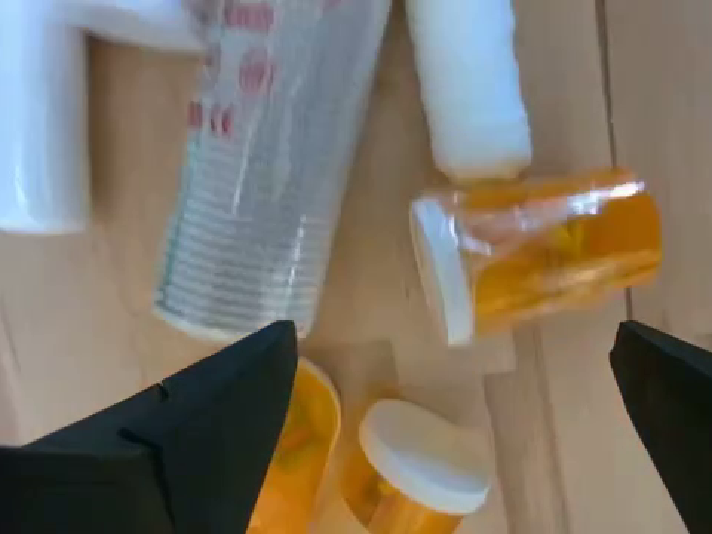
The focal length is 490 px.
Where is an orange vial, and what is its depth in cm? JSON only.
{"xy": [531, 245], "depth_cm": 13.7}
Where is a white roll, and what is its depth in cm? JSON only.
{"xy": [462, 28], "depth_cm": 14.2}
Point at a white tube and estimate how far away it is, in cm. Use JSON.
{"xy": [33, 186], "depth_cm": 14.6}
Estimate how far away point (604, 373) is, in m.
0.187
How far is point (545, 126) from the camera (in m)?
0.174
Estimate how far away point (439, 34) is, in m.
0.142
